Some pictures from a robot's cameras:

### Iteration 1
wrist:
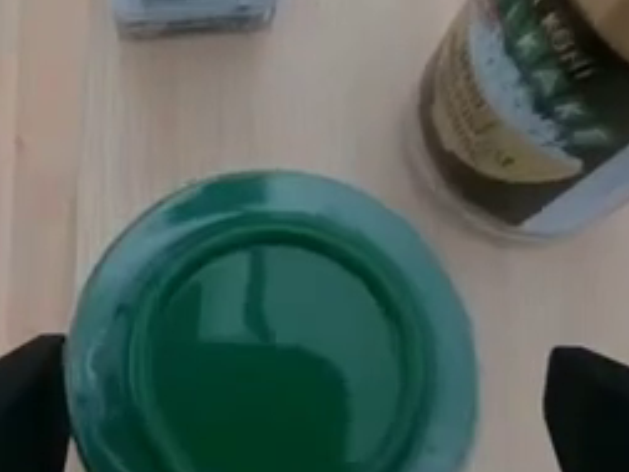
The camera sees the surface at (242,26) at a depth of 21.1 cm.
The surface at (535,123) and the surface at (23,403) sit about 10.9 cm from each other.

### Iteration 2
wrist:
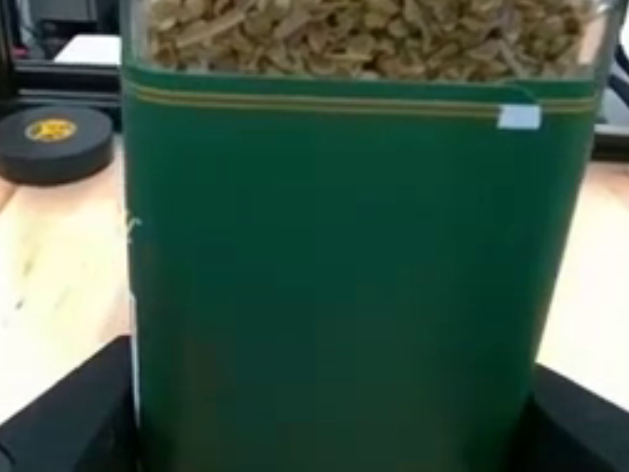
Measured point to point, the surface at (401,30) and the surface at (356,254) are 2.0 cm apart.

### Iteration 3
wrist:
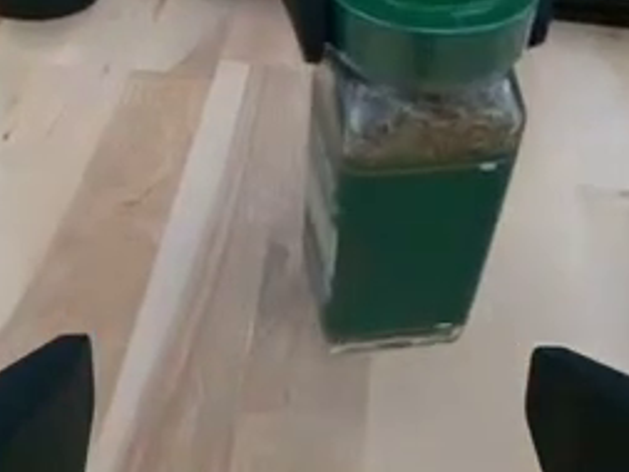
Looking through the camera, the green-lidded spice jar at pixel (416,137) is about 18.0 cm away.
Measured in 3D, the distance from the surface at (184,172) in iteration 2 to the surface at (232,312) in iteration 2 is 1.5 cm.

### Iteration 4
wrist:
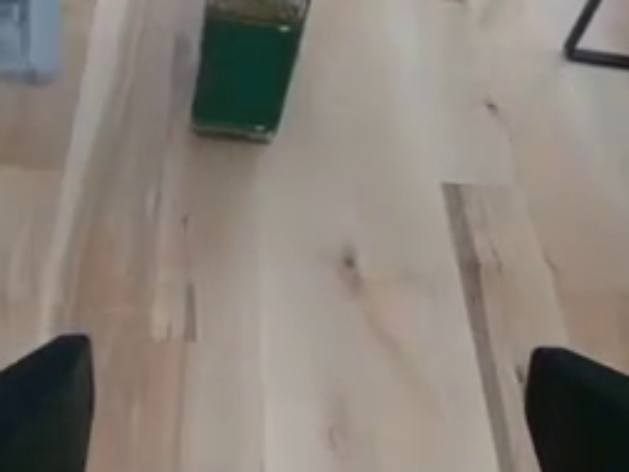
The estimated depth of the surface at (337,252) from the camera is 36.3 cm.

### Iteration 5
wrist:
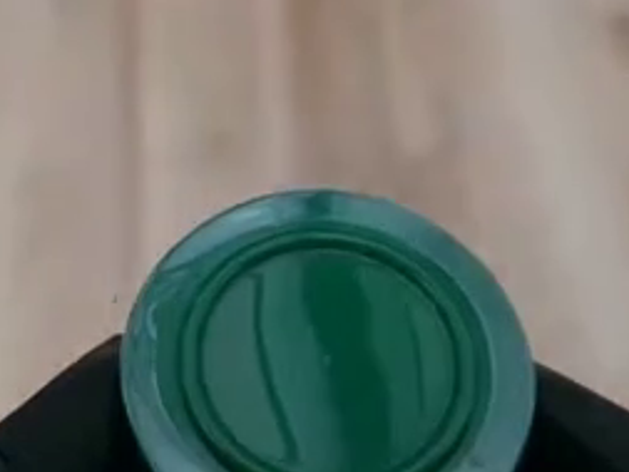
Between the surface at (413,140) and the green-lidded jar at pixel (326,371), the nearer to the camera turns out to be the green-lidded jar at pixel (326,371).

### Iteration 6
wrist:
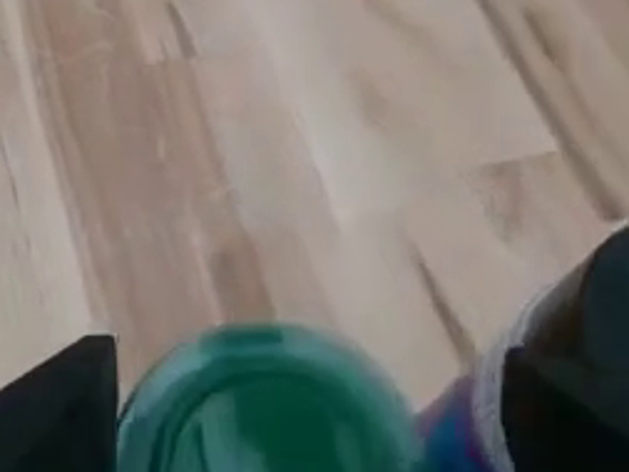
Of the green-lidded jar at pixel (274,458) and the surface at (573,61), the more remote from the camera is the surface at (573,61).
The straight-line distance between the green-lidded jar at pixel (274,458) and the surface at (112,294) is 13.3 cm.
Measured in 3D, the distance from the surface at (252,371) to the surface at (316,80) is 18.8 cm.
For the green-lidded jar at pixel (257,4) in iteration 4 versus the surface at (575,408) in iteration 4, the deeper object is the green-lidded jar at pixel (257,4) in iteration 4.
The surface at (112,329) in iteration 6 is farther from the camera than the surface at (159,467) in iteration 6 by 12.1 cm.
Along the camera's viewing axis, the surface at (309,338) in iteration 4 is 33.0 cm out.
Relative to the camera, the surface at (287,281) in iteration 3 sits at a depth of 32.5 cm.
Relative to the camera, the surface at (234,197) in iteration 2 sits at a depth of 7.3 cm.
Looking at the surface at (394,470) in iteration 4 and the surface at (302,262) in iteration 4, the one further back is the surface at (302,262) in iteration 4.
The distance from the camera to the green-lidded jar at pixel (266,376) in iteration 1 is 8.4 cm.
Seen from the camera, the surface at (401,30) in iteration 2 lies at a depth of 6.7 cm.
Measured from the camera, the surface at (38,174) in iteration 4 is 35.1 cm away.
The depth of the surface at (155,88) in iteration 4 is 40.2 cm.
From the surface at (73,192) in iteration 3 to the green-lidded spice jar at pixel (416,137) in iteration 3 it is 21.4 cm.
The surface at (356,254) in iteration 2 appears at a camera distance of 7.5 cm.
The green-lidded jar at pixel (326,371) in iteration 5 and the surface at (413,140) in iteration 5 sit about 19.7 cm from each other.
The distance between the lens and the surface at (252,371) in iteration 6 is 11.7 cm.
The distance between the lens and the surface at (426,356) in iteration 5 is 8.8 cm.
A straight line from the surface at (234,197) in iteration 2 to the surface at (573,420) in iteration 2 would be 4.1 cm long.
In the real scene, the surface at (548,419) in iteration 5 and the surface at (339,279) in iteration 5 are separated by 2.6 cm, point to point.
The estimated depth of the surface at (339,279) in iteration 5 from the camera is 9.1 cm.
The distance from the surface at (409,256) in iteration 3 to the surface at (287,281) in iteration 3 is 12.5 cm.
